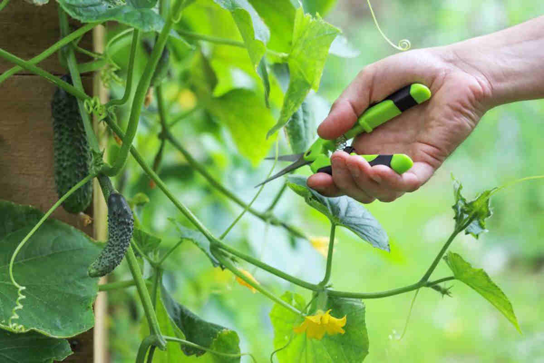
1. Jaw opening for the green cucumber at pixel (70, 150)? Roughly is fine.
3 cm.
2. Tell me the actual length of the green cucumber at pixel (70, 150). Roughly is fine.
11 cm.
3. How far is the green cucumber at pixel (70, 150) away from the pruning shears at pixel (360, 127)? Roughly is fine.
25 cm.
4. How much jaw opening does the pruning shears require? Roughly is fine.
6 cm.
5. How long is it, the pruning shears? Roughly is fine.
17 cm.
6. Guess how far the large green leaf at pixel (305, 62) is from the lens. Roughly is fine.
74 cm.
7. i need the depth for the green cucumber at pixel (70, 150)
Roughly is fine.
74 cm.
